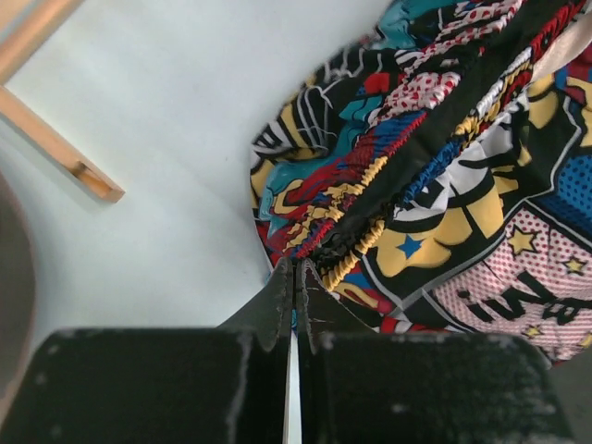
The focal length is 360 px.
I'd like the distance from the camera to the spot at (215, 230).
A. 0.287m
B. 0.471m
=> A. 0.287m
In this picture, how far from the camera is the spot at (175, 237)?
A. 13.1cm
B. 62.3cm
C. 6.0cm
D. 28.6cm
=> D. 28.6cm
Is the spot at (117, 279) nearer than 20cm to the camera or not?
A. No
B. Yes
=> A. No
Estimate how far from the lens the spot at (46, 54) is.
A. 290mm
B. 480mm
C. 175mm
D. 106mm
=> A. 290mm
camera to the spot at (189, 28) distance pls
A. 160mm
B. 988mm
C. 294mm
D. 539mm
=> C. 294mm
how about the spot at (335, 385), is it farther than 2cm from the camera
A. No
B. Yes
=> B. Yes
